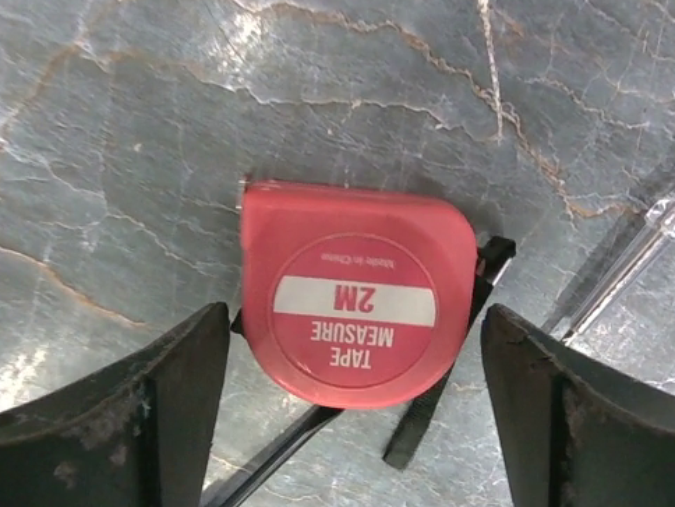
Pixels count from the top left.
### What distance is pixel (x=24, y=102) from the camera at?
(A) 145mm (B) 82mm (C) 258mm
A

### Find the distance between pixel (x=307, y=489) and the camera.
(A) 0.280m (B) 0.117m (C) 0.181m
C

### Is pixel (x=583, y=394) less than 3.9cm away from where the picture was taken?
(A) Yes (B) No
B

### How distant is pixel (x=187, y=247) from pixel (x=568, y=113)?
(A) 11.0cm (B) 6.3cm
A

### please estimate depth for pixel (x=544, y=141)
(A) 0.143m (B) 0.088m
A

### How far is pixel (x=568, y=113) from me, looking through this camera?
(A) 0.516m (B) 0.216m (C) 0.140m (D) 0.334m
C

